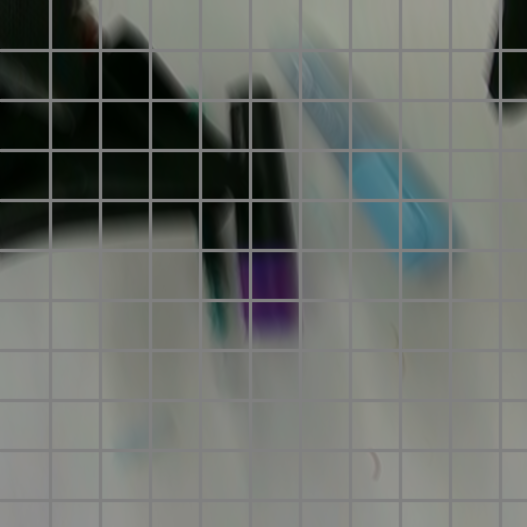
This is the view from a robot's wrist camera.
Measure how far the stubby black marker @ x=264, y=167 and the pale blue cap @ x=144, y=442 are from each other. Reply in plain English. Looks like 0.165 metres.
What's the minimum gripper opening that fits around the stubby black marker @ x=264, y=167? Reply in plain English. Probably around 0.023 metres.
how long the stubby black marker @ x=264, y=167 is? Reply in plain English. About 0.105 metres, I think.
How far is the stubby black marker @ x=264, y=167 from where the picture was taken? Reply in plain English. The stubby black marker @ x=264, y=167 sits about 0.294 metres away.
